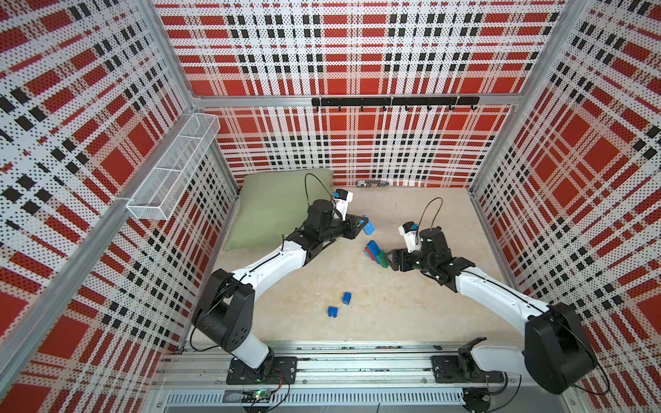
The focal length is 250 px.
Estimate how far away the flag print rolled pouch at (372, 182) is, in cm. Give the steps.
True size ≈ 15.6 cm
Edge pixels: (356, 182), (388, 182)
Size in the image = 388 − 356 = 32 px
Distance from the camera = focal length × true size / size in the image = 250 × 15.6 / 32 = 121.9 cm
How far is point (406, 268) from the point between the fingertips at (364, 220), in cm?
19.9
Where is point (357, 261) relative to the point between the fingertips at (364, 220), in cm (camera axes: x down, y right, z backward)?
16.6, -1.6, -16.2
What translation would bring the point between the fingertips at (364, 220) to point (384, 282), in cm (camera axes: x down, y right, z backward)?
23.2, 8.1, -10.4
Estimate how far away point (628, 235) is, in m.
0.59
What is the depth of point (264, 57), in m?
0.82
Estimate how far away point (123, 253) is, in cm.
64.6
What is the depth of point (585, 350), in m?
0.43
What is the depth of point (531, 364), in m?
0.45
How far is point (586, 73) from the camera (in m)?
0.70
